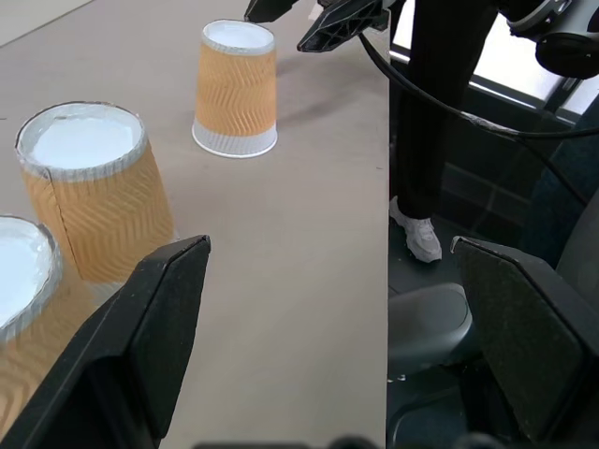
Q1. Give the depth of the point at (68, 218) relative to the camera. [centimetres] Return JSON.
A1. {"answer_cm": 15.5}

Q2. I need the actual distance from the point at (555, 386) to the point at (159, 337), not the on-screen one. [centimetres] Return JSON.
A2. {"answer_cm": 7.1}

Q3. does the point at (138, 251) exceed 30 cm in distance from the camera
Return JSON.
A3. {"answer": false}

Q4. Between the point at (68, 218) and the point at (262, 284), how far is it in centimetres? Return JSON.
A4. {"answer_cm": 10.5}

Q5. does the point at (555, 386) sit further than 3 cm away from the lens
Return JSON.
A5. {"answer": true}

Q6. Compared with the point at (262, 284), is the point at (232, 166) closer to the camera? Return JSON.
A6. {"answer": false}

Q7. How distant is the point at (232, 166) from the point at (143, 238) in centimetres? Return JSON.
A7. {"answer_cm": 11.6}

